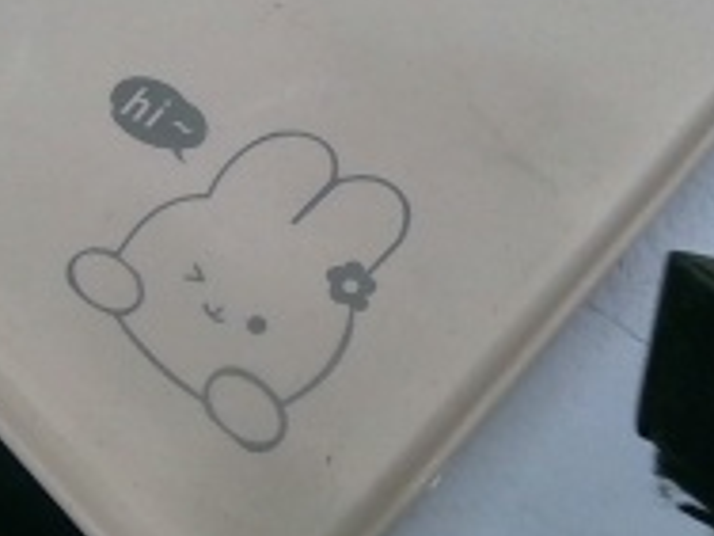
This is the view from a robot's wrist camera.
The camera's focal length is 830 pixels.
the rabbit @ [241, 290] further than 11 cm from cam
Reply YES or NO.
YES.

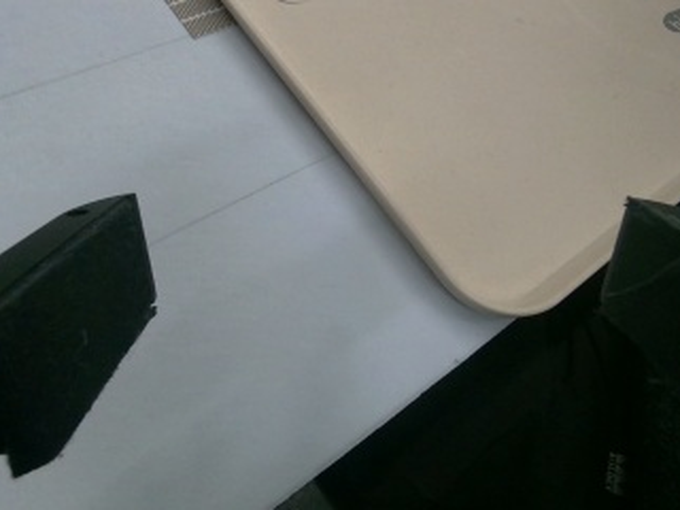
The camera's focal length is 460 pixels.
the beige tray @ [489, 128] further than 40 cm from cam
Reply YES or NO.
NO.

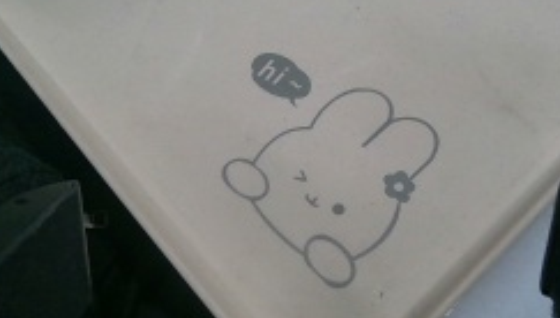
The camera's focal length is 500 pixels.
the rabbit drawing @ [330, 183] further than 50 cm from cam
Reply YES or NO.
NO.

